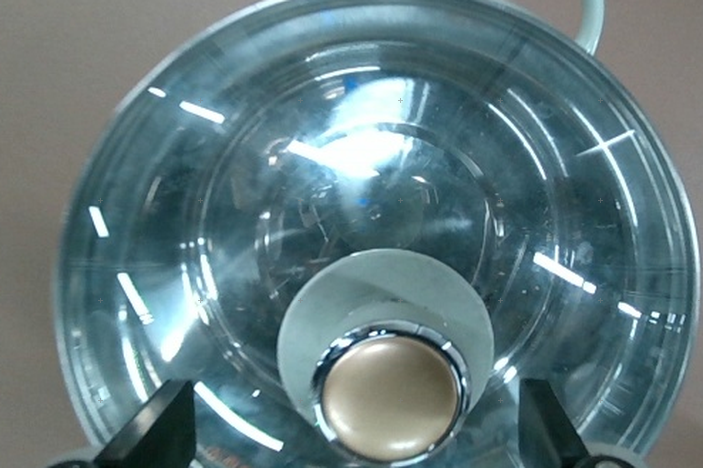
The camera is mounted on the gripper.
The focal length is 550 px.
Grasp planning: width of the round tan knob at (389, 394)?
37 millimeters
